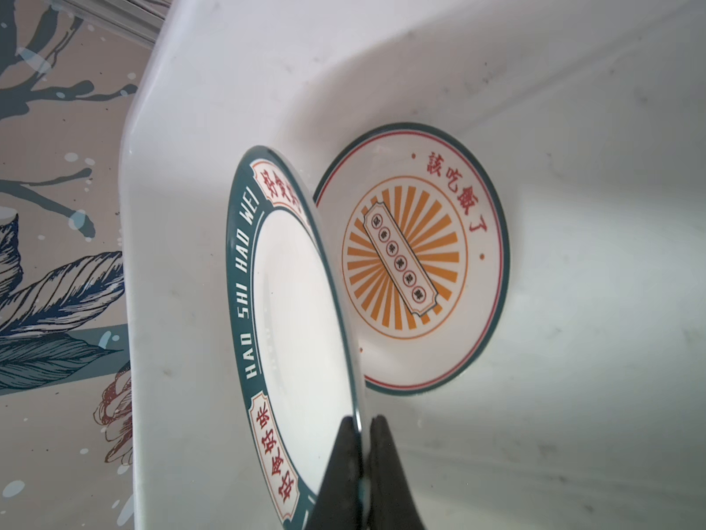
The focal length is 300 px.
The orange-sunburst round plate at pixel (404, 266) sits 21.4 centimeters from the camera.
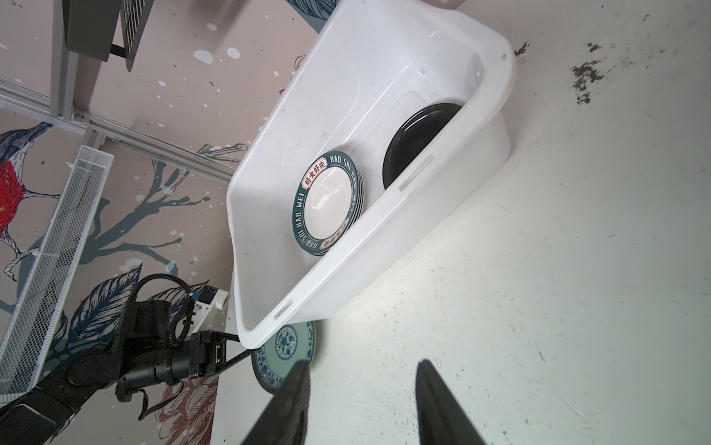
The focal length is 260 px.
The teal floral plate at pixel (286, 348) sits 48.1 centimeters from the camera.
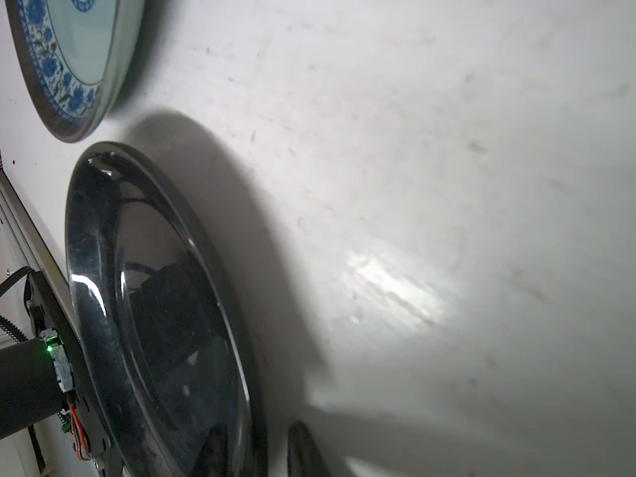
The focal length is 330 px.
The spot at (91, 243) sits 13.8 centimeters from the camera.
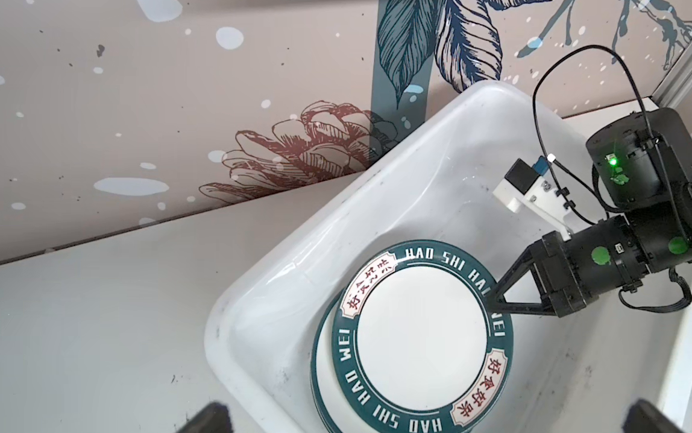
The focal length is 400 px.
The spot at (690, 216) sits 26.6 centimeters from the camera.
